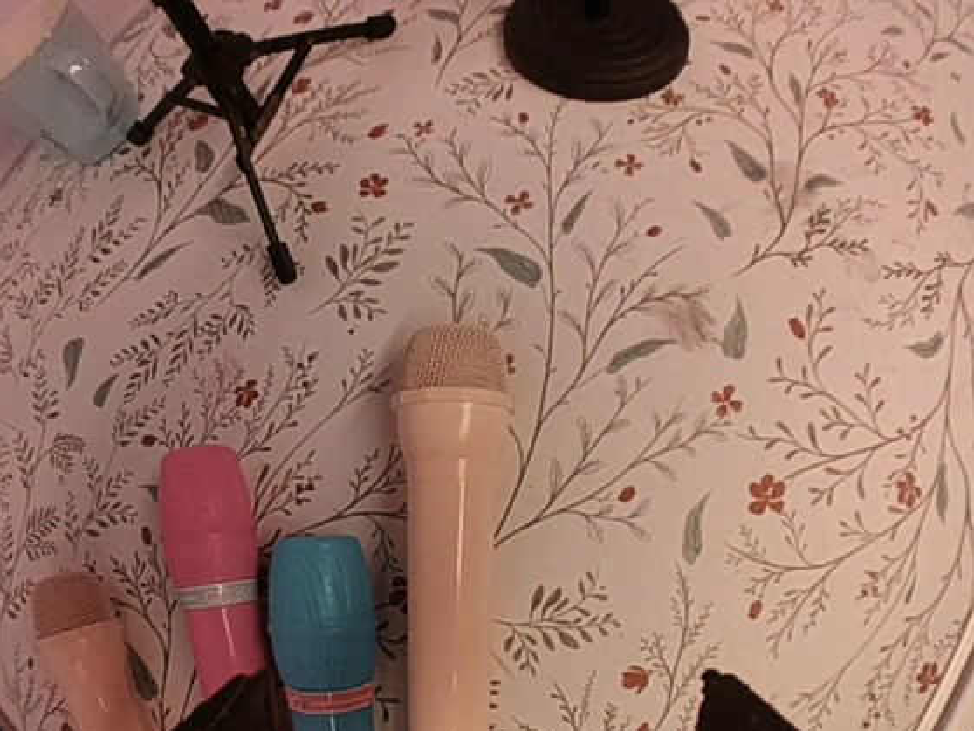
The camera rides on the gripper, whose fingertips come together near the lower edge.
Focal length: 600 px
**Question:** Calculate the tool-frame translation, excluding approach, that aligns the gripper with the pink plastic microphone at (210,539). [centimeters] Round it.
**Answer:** 11cm left / 6cm down.

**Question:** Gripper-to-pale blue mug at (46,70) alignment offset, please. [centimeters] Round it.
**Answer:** 25cm left / 16cm up.

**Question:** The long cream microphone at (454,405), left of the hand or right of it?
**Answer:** Left.

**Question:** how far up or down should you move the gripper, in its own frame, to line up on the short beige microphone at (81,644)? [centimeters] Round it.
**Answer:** 11cm down.

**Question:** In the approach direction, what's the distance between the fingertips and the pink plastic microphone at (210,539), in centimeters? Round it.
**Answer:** 12cm.

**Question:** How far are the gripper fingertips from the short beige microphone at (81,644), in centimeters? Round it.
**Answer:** 23cm.

